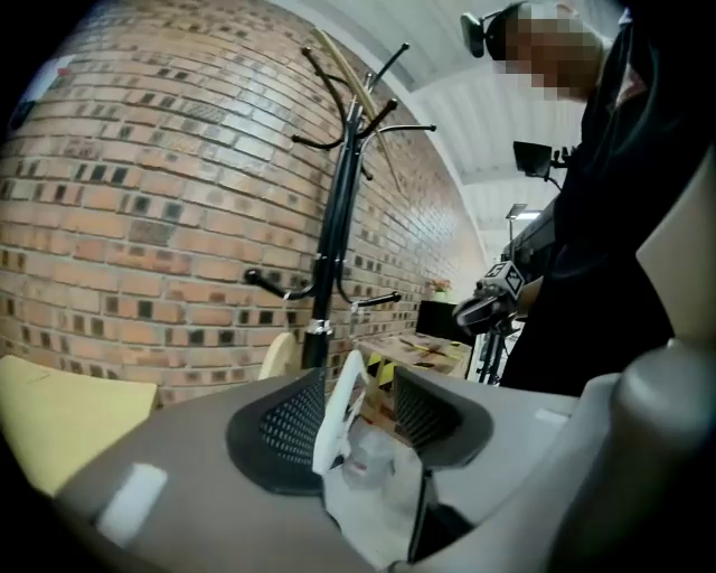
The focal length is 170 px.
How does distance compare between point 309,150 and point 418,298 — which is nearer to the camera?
point 309,150

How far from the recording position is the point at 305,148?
0.486 m

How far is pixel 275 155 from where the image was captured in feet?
1.388

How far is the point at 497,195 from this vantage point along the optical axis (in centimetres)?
218.1

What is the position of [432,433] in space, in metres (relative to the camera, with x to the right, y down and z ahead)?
(0.038, 0.076, 0.064)

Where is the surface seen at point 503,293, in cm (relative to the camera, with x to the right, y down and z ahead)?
(31.4, 2.1, 29.3)

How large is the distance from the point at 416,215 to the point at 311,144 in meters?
0.896

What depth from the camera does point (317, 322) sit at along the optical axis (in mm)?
293

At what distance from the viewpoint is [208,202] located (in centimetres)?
32.6

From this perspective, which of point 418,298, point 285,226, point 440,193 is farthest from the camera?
point 440,193

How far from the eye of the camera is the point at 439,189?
1319 mm

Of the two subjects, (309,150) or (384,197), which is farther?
(384,197)

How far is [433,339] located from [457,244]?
4.388 feet

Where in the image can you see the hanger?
(339, 402)

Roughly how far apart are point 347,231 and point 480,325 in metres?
0.362

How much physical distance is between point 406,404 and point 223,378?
54.4 centimetres

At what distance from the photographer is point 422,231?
3.640ft

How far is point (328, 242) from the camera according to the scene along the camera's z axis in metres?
0.293
